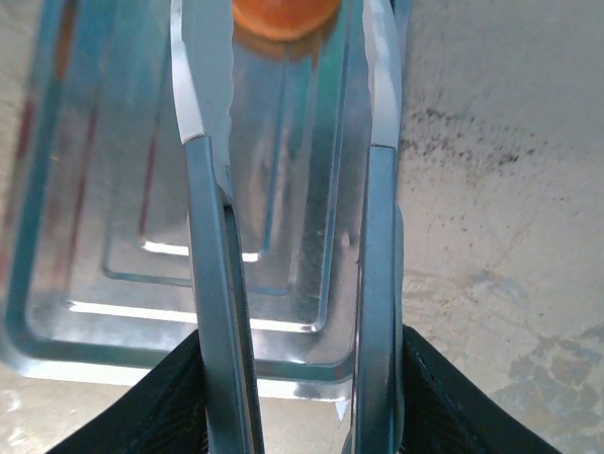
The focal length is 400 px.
[request] Along the direction of approach, how far does the round sugared bun lie ahead of the tips (m)?
[reply] The round sugared bun: 0.22 m.
[request] hmm, the round sugared bun... left of my hand or right?
[reply] Left, I think.
[request] In the camera's picture, would you move the gripper up or down to point at the round sugared bun?
[reply] The answer is up.
